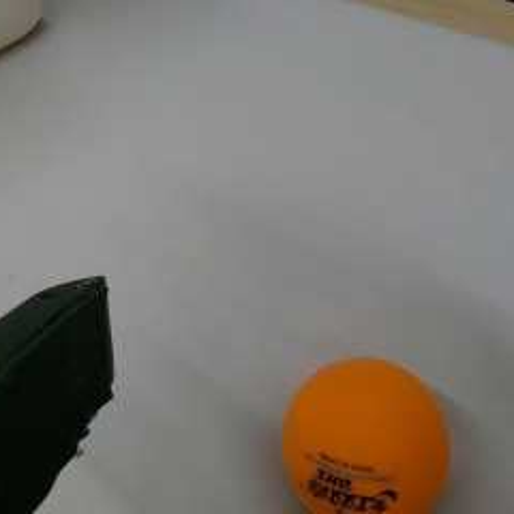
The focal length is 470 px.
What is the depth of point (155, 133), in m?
0.21
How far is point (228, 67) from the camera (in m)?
0.24
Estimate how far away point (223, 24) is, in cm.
26.4
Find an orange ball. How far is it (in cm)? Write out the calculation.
Location: (367, 435)
Edge pixels: (283, 435), (448, 435)
Size in pixels = 448 - 283 = 165 px
Real size: about 3.7 cm
Depth = focal length * real size / size in pixels = 470 * 3.7 / 165 = 10.5 cm
